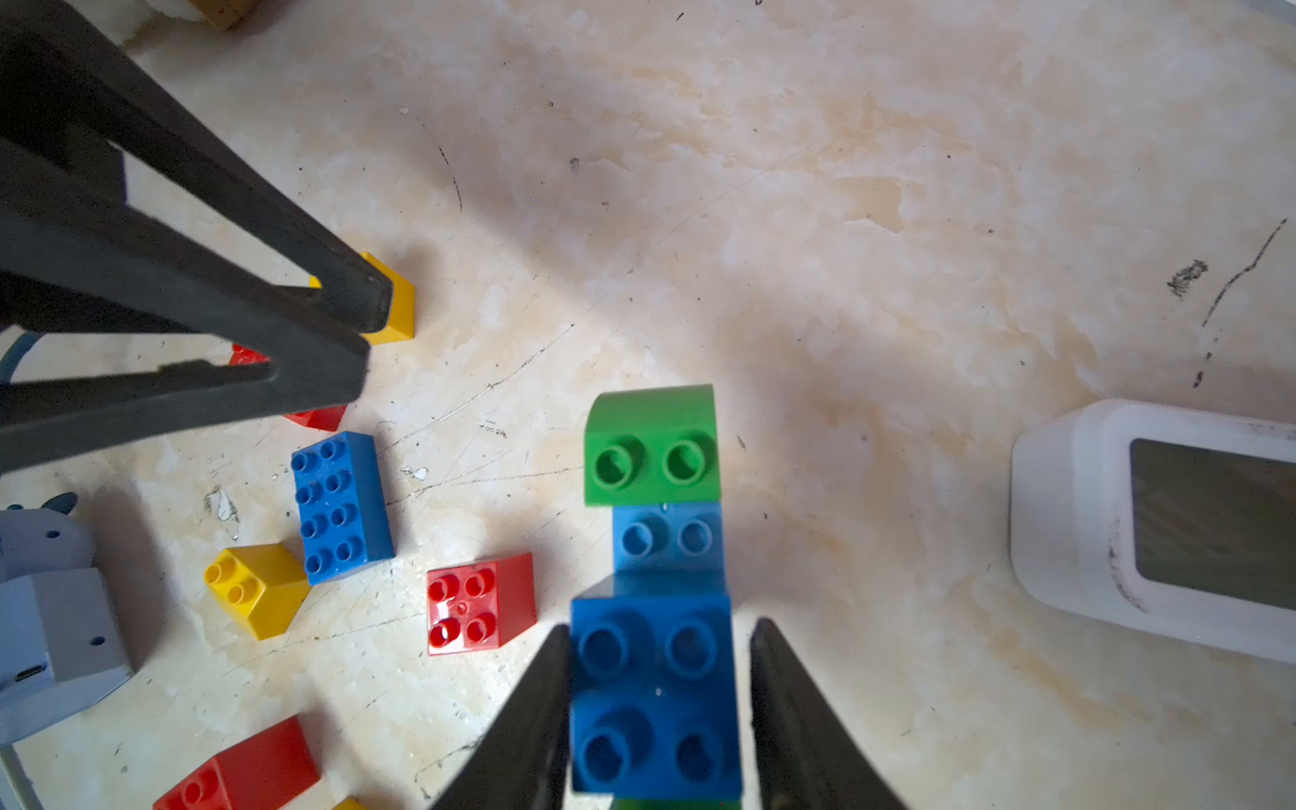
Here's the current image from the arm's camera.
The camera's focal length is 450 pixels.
the blue brick located at column 335, row 468 actual length	0.064 metres
the green end brick located at column 650, row 431 width, estimated	0.030 metres
